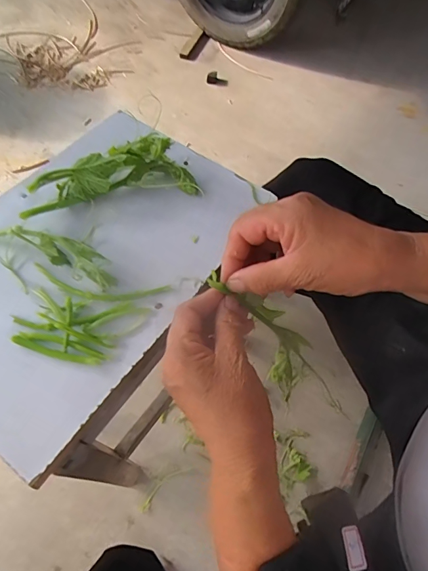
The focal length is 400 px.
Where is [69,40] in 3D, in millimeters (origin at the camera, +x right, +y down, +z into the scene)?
(-480, -813, 1312)

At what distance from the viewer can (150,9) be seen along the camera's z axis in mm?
1383

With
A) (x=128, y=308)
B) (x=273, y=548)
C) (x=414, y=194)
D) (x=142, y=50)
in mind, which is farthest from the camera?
(x=142, y=50)

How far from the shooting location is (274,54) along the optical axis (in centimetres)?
131.5

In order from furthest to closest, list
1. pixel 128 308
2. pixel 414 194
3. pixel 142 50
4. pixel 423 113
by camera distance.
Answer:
pixel 142 50, pixel 423 113, pixel 414 194, pixel 128 308

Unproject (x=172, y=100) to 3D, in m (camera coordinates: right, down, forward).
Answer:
(-0.119, -0.538, 1.151)

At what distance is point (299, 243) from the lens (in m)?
0.268

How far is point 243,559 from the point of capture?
0.741 feet

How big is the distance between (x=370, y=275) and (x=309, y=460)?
0.558m

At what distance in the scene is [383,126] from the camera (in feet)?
3.715

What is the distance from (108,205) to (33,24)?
1315 millimetres

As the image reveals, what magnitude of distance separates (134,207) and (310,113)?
96.2cm

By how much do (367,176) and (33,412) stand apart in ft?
3.389

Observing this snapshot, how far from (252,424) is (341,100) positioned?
1.221 m

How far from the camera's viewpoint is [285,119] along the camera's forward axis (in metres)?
1.192

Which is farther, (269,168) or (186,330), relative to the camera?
(269,168)

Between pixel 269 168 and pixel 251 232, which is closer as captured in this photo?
pixel 251 232

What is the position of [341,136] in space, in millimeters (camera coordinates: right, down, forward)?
(360, -422, 1122)

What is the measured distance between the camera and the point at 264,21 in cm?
118.9

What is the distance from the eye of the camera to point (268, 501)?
239mm

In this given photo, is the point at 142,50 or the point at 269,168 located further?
the point at 142,50

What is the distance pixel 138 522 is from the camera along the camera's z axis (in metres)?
0.664

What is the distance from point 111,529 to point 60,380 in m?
0.455
